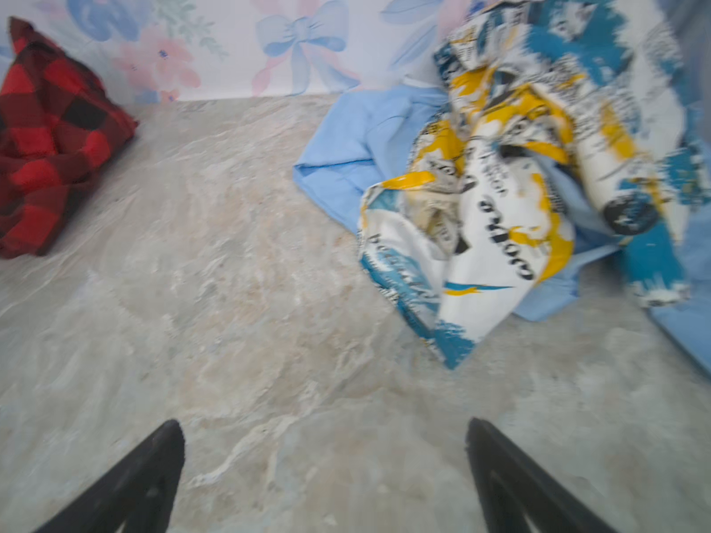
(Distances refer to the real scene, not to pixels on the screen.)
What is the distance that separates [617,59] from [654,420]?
0.289 metres

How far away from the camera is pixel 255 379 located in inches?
10.39

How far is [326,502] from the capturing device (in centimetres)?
22.0

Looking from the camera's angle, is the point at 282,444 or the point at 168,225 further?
the point at 168,225

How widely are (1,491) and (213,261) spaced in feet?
0.798

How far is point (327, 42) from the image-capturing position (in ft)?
1.526

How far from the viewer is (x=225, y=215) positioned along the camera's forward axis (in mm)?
365

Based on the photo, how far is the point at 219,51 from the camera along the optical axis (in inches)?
18.57

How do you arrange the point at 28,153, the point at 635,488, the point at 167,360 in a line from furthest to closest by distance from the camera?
the point at 28,153 > the point at 167,360 > the point at 635,488

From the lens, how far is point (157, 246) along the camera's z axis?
34.3cm

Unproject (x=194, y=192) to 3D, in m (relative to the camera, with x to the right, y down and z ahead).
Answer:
(-0.220, -0.095, 0.389)

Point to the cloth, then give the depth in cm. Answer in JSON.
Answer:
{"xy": [14, 152], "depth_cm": 32.7}

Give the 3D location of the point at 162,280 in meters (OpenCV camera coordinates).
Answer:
(-0.218, 0.014, 0.318)

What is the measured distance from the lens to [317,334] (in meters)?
0.285

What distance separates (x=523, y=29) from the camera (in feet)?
0.957

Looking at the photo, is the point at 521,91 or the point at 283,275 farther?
the point at 283,275

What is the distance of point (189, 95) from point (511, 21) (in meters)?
0.512

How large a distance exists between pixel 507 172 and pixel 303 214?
0.219 m
